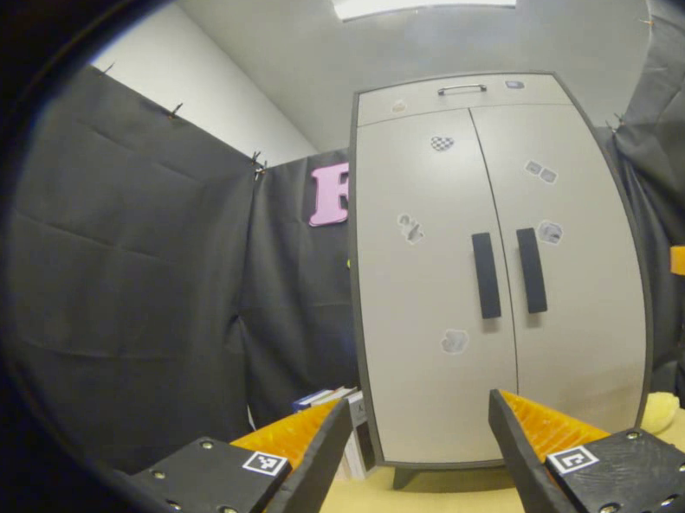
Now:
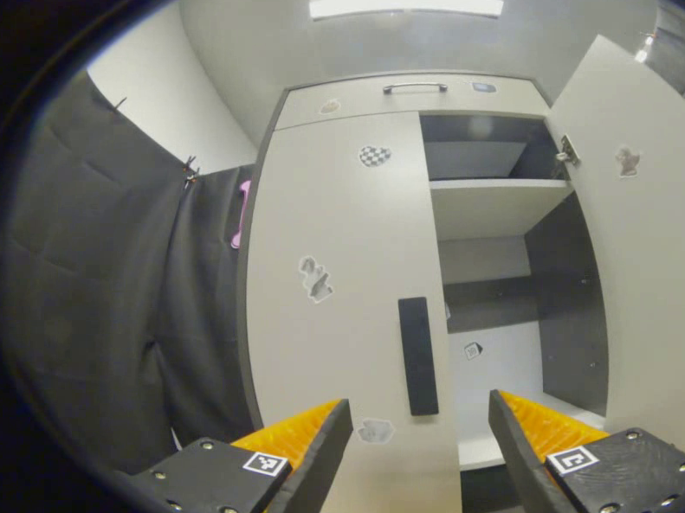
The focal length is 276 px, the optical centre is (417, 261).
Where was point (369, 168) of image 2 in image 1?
[440, 153]
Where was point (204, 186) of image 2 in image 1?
[275, 176]
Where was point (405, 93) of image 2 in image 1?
[455, 94]
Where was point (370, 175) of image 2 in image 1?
[441, 158]
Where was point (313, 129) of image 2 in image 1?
[390, 126]
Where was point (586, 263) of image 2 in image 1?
hidden
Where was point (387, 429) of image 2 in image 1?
[463, 339]
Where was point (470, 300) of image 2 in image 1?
hidden
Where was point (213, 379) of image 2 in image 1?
[295, 342]
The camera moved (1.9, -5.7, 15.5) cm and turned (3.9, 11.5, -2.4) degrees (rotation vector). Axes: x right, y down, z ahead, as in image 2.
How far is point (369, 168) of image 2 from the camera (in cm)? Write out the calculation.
In image 1: (440, 153)
Lens distortion: too large to triangulate
Depth ≈ 37.4 cm
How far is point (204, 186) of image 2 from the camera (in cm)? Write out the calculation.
In image 1: (275, 176)
Lens distortion: too large to triangulate
Depth ≈ 92.0 cm
